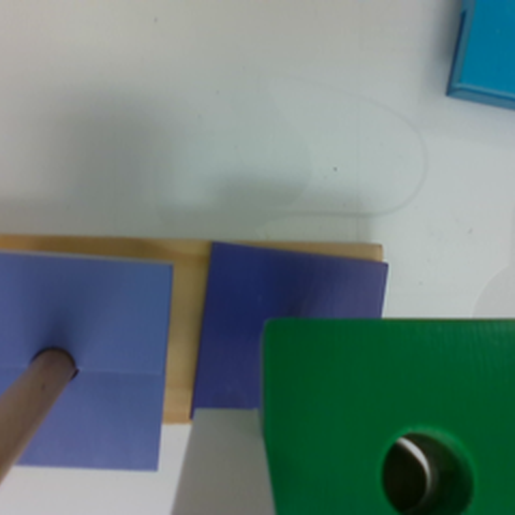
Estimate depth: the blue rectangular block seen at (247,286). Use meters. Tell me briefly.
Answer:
The range from the camera to the blue rectangular block seen at (247,286) is 0.290 metres.
